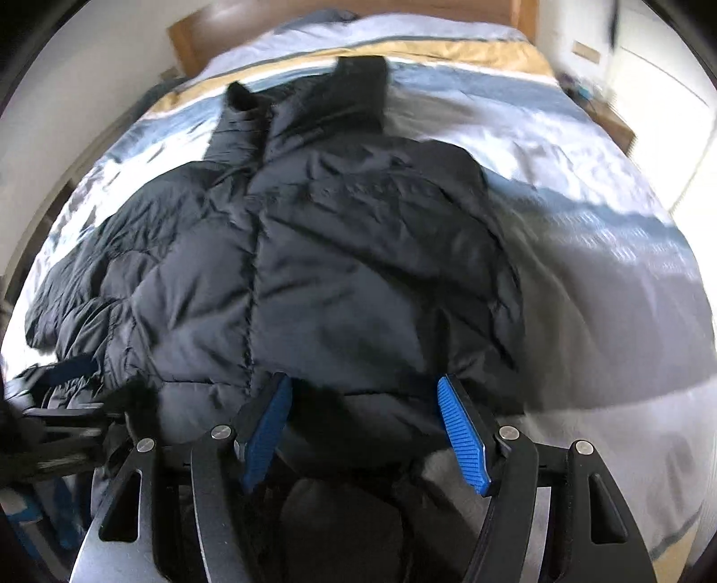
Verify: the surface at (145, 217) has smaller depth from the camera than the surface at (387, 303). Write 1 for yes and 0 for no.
0
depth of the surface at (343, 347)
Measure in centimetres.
10.9 cm
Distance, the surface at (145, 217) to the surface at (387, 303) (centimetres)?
35.1 cm
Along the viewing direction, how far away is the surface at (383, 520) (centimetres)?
9.5 cm
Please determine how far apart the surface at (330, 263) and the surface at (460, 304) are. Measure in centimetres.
6.1 cm
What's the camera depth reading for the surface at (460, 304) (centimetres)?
11.7 cm
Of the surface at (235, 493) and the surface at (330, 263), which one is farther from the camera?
the surface at (330, 263)
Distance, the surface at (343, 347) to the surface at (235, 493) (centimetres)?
7.0 cm
